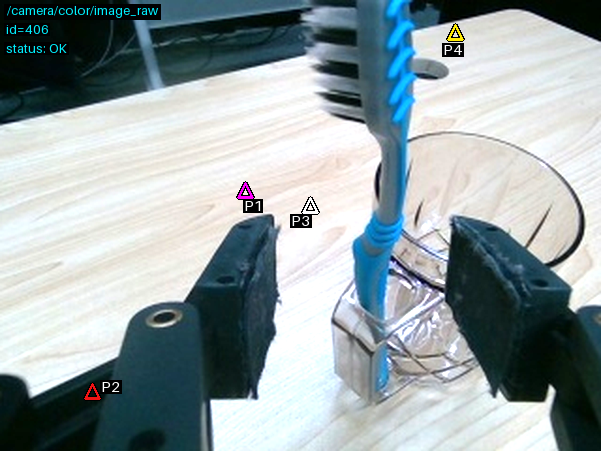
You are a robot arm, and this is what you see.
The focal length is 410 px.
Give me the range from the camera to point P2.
6.5 cm.
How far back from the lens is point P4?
49.7 cm.
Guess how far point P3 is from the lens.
28.8 cm.
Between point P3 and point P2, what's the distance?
23.0 cm.
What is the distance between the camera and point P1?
29.7 cm.
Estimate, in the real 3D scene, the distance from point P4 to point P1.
37.6 cm.
